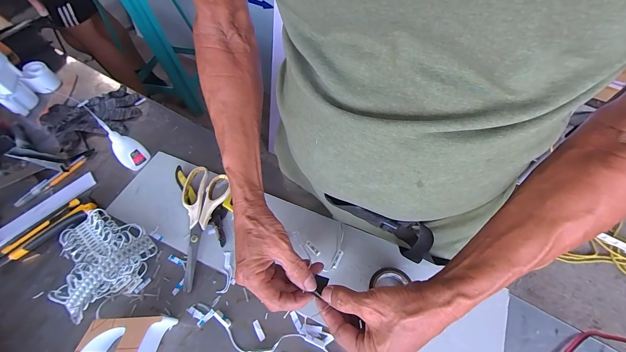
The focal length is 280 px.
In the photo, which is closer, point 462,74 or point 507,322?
point 462,74

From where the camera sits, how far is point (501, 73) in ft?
0.61

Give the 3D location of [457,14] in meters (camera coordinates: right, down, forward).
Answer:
(0.080, -0.089, 0.156)

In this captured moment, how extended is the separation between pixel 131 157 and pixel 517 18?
55.5 cm

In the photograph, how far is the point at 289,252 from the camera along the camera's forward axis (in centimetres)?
31.9

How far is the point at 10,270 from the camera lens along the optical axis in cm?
43.5

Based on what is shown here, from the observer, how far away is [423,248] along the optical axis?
0.32m

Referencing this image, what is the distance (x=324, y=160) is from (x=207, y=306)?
0.27 metres

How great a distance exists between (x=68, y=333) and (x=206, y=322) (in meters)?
0.18

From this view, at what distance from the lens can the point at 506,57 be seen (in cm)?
17.1

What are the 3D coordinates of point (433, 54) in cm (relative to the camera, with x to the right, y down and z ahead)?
(8.7, -8.8, 20.5)

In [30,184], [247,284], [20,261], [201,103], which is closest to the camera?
[247,284]

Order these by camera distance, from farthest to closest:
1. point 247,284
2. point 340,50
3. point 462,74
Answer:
point 247,284
point 340,50
point 462,74

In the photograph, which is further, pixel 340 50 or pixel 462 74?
pixel 340 50

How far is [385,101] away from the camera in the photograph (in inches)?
9.15

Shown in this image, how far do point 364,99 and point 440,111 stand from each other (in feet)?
0.20

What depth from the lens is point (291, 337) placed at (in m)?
0.36

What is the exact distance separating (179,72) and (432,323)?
1.63m

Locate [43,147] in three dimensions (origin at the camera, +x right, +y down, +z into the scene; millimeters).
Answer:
(-544, -58, 574)

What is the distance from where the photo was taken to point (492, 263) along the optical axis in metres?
0.25

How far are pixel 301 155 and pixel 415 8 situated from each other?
167 millimetres

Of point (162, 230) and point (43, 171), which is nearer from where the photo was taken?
point (162, 230)

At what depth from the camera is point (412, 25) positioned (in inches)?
6.79
